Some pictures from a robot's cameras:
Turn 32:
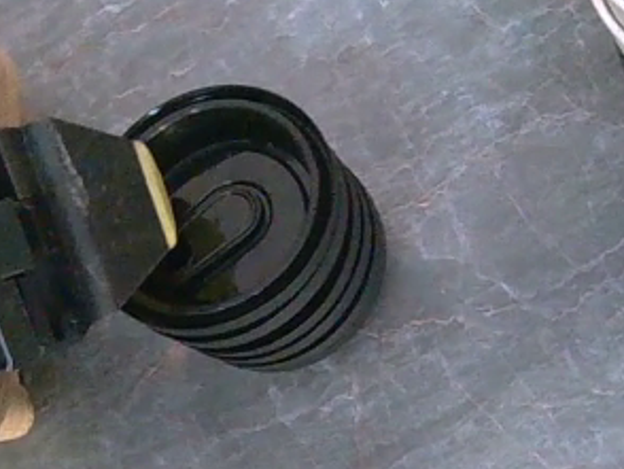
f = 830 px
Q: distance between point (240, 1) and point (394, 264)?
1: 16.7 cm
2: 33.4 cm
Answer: 1
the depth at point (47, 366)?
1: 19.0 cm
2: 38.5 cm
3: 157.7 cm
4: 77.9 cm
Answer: 2
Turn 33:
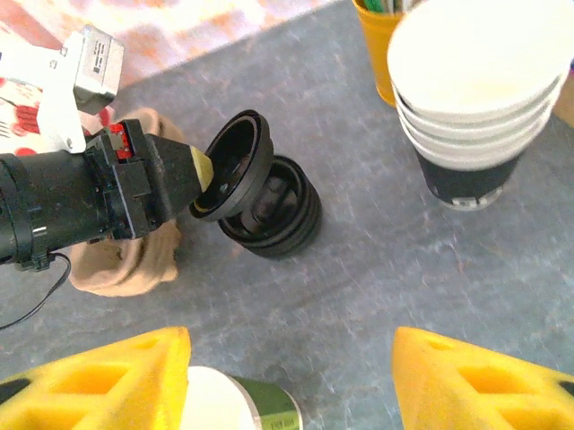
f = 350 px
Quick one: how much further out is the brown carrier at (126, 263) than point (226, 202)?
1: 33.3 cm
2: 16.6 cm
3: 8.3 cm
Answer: 3
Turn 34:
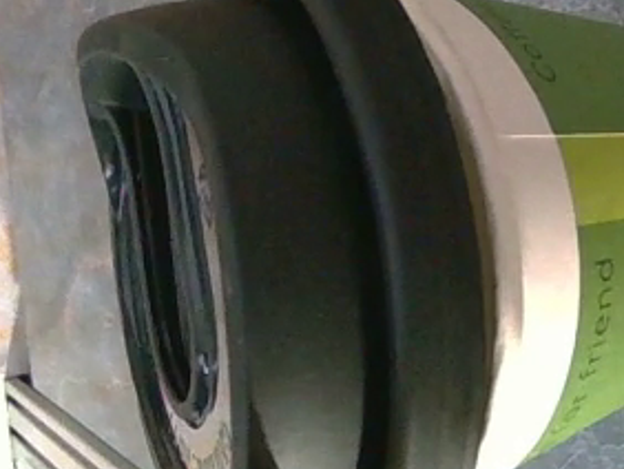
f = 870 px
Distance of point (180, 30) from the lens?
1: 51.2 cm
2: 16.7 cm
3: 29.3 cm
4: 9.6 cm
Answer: 4
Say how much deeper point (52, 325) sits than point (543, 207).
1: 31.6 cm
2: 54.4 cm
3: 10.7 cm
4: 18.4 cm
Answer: 2
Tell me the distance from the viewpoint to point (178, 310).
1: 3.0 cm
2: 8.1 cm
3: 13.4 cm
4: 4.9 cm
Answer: 3
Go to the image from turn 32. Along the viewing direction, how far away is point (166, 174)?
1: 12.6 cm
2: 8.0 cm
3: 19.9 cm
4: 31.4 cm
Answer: 4
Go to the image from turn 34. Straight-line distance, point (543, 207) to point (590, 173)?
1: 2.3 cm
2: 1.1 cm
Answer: 2
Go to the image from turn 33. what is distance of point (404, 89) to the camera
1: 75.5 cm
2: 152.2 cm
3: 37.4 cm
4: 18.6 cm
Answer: 4
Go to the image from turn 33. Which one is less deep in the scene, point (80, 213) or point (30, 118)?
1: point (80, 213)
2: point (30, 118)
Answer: 1
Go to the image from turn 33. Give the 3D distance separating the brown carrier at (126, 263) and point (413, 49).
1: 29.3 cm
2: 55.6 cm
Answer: 1
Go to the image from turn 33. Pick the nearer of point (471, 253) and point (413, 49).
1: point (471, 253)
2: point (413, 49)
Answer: 2
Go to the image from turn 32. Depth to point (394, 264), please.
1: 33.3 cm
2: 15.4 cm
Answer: 1
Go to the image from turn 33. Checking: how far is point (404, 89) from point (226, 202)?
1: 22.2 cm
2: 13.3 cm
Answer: 2
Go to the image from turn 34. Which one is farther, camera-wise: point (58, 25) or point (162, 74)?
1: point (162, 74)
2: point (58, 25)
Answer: 2
